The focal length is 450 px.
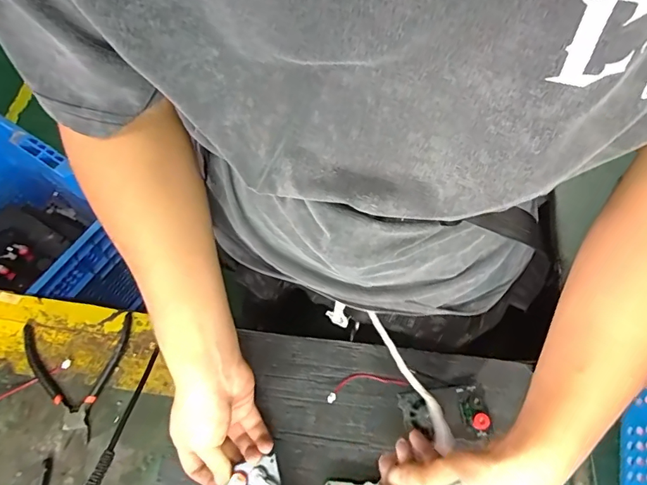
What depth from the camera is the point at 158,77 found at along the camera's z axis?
271 mm

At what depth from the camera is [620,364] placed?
29.4 cm

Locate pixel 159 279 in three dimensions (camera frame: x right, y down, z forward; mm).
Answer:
(-130, 30, 360)

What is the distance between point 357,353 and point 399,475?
0.544 feet

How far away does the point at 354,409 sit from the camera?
0.511 metres

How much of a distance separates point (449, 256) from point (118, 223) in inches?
10.52

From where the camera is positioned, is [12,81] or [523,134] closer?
[523,134]

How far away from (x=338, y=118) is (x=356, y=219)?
7.9 centimetres

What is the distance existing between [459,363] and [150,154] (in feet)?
1.327

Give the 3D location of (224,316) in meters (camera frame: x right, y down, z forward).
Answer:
(-0.085, 0.064, 0.387)

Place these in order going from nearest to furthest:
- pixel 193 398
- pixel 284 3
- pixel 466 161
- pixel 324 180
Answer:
pixel 284 3 < pixel 466 161 < pixel 324 180 < pixel 193 398

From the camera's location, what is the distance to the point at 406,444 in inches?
16.14

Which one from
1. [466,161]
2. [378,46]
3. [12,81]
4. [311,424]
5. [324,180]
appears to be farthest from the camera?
[12,81]

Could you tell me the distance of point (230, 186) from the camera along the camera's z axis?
396mm

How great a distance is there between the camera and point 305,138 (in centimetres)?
31.6

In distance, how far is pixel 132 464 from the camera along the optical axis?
0.492 metres

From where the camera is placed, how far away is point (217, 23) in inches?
9.68

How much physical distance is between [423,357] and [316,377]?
129mm

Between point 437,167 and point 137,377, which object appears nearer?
point 437,167

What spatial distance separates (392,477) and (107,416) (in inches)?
12.99

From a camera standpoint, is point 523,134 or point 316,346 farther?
point 316,346

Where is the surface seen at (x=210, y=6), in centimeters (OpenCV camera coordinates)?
(-5.8, -12.2, 23.2)

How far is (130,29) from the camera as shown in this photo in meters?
0.238
